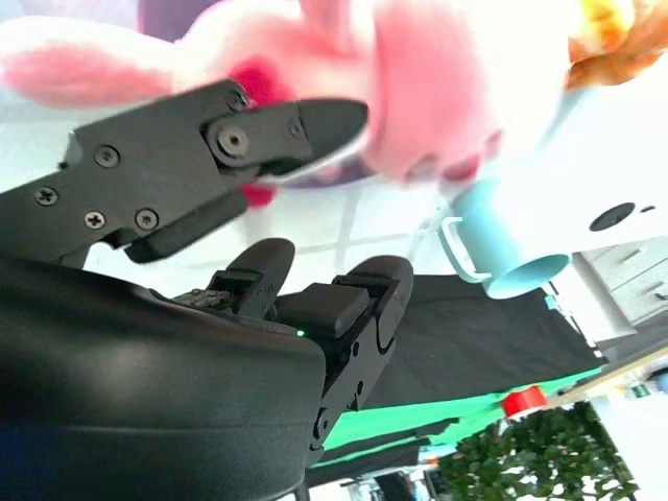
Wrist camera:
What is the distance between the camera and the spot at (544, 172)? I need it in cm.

It's 38.1 cm away.

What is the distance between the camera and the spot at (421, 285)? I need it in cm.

It's 82.8 cm away.

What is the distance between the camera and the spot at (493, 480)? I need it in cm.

It's 299.5 cm away.

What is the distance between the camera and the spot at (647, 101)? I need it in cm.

It's 33.3 cm away.

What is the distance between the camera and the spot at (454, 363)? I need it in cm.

It's 77.9 cm away.

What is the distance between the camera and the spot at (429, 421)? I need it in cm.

It's 86.8 cm away.

